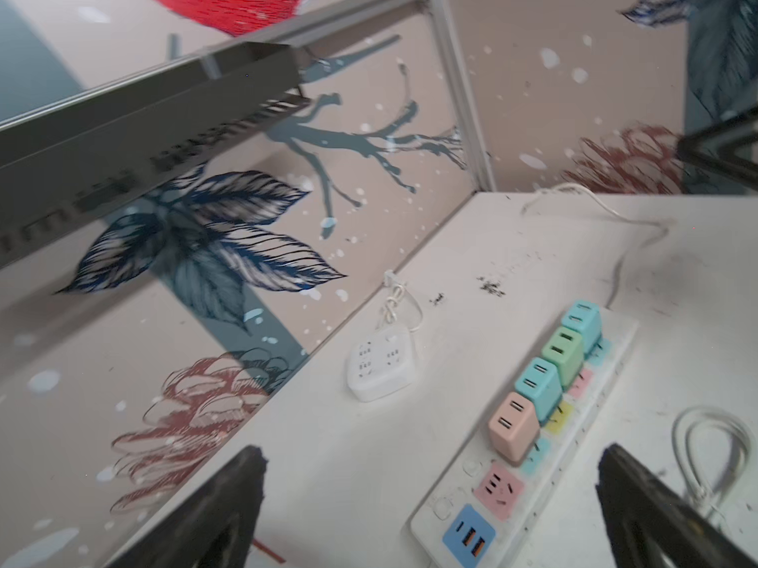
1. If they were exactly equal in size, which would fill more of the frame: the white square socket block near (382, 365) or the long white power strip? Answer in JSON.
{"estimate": "the long white power strip"}
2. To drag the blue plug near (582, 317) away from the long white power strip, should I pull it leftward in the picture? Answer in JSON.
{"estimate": "no"}
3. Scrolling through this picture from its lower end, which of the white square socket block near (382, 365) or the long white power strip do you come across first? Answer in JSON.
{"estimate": "the long white power strip"}
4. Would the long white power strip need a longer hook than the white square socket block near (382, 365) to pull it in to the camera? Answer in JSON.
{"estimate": "no"}
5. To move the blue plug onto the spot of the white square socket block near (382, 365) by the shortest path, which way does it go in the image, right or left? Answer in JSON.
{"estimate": "left"}
